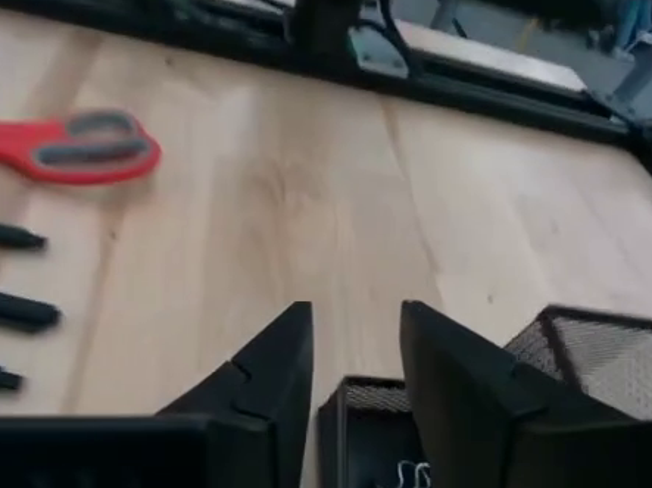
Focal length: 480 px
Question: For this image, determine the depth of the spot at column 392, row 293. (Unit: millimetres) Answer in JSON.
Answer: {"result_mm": 283}

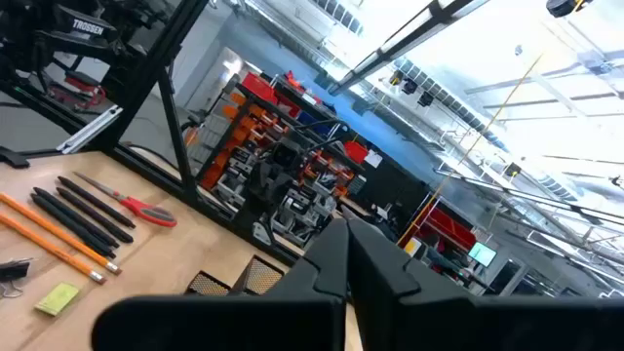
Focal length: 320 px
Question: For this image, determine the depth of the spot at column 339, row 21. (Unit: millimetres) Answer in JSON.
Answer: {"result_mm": 4244}

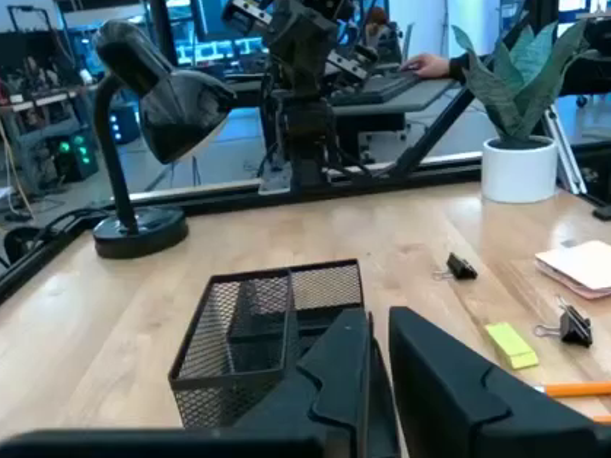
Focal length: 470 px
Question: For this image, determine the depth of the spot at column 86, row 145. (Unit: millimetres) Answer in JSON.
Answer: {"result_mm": 4859}

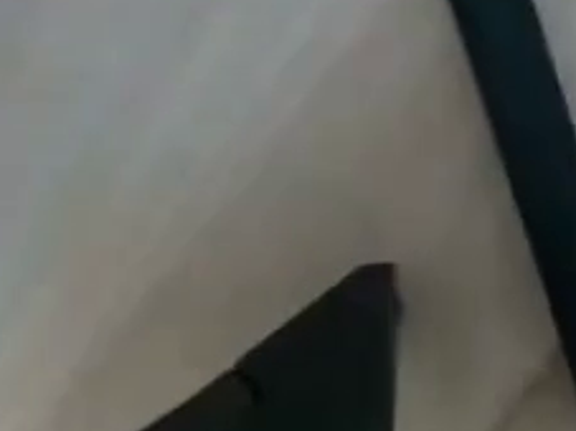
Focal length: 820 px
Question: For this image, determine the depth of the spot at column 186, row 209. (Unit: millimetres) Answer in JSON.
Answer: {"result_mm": 111}

